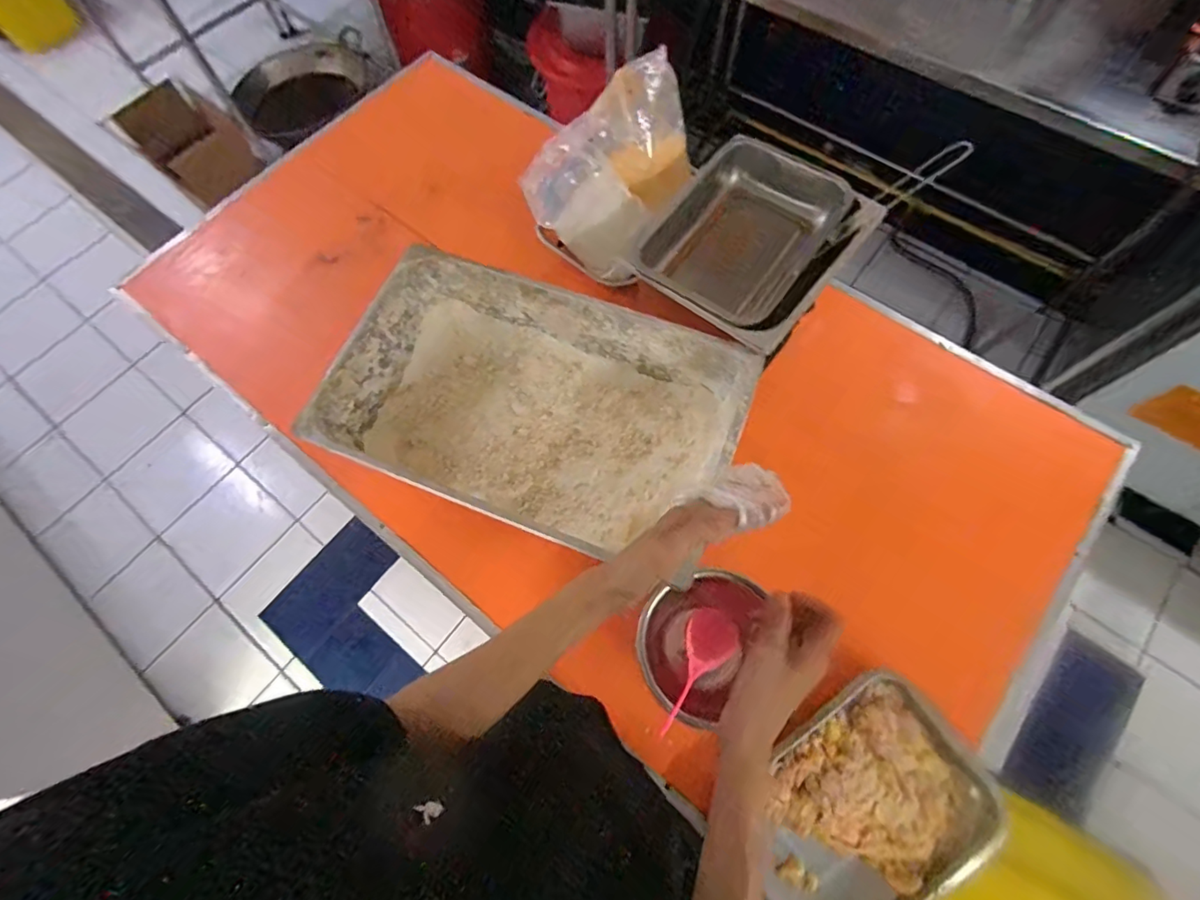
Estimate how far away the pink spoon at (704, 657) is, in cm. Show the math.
Edge pixels: (694, 608), (663, 738)
Physical span parallel to the image plane ≈ 15.8 cm
Span in pixels = √((694 − 663)² + (738 − 608)²) = 134 px
Focal length ≈ 520 px
Depth = focal length × physical span / span in pixels = 520 × 15.8 / 134 = 61.3 cm
